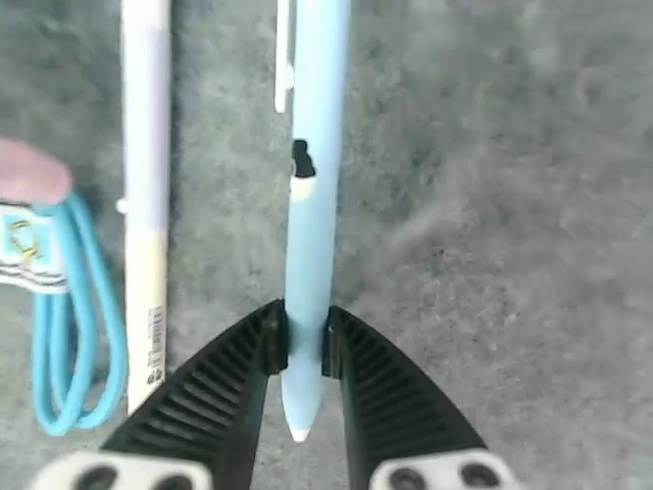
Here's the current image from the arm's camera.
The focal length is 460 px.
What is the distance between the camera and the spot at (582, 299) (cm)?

Close to 17 cm.

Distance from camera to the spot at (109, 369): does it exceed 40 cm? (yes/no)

No.

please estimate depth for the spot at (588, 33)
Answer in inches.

I'd say 6 in.

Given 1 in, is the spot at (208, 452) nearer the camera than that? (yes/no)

No.

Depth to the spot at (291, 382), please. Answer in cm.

Somewhere near 14 cm.

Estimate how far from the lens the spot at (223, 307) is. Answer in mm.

About 177 mm.

